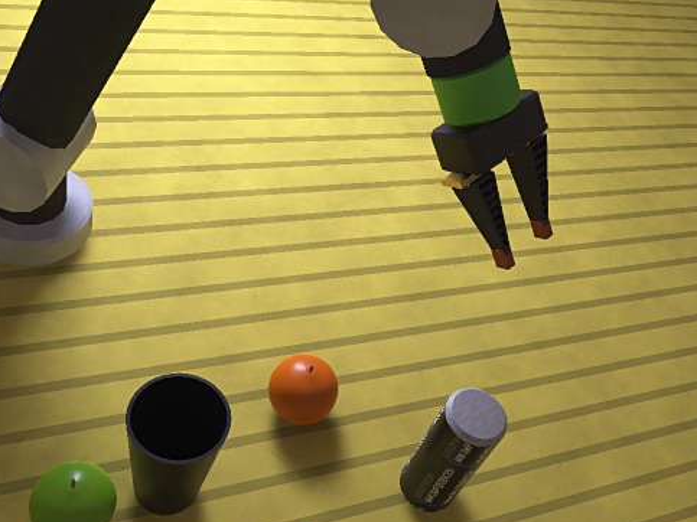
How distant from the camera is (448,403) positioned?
2.099ft

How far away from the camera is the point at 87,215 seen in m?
0.800

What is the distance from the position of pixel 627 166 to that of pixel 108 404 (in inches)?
31.31

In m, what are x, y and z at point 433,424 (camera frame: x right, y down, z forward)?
(0.070, 0.135, 0.660)

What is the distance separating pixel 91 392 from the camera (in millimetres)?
716

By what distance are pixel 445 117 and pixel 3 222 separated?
0.428 metres

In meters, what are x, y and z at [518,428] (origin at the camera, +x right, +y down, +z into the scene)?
(0.171, 0.169, 0.802)

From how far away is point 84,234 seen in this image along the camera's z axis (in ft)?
2.638

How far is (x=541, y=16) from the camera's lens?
1.373m

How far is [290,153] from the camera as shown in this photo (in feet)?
3.226

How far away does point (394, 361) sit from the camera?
2.686ft

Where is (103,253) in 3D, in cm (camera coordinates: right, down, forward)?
(-24.5, -0.8, 81.7)

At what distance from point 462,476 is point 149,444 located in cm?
25.8

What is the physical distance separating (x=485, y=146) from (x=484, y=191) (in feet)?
0.128

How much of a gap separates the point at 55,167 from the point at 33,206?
0.043 metres

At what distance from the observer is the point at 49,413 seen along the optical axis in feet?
2.278

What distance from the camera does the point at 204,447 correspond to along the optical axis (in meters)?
0.658
